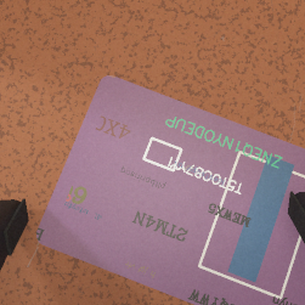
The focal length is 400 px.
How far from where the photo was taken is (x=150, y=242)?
117 mm

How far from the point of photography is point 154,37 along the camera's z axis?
0.123m

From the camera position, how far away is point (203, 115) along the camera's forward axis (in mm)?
120

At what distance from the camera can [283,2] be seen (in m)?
0.124

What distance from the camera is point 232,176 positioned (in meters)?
0.118

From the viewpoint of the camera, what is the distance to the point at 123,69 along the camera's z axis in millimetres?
123
